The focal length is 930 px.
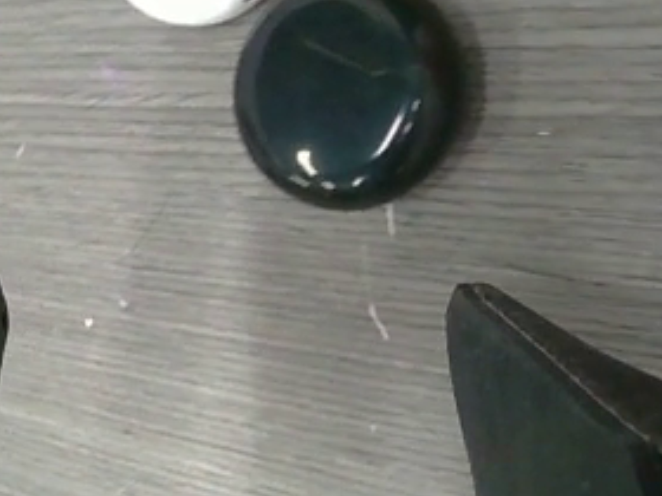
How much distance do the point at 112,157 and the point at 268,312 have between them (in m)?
0.058

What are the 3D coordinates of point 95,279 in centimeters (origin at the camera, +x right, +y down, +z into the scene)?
(-5.9, 0.8, 23.0)

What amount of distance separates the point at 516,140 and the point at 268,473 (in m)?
0.090

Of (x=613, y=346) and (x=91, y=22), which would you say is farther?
(x=91, y=22)

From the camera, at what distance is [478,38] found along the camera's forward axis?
0.622 ft

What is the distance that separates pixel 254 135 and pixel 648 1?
7.9 cm

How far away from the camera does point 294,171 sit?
18.5 cm

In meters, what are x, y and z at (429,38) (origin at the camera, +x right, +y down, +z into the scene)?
(0.018, -0.039, 0.176)

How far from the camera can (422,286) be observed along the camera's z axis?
19.4cm

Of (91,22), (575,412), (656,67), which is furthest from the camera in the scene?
(91,22)

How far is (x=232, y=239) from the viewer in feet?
0.699

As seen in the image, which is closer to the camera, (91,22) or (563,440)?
(563,440)

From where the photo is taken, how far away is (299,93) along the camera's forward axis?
18.4 cm

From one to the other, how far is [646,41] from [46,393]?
163mm

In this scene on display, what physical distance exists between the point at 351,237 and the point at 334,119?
31 millimetres

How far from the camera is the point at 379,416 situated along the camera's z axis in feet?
0.649

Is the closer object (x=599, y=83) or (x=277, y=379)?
(x=599, y=83)

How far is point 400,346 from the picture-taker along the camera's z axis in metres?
0.196

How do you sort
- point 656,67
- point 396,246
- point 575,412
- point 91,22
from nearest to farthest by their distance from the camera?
point 575,412
point 656,67
point 396,246
point 91,22

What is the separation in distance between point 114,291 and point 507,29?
11.1 cm

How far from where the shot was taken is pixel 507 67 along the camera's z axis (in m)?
0.187

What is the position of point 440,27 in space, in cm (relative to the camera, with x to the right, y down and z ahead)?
(2.1, -4.2, 17.8)

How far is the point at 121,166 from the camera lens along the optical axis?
22.7 cm
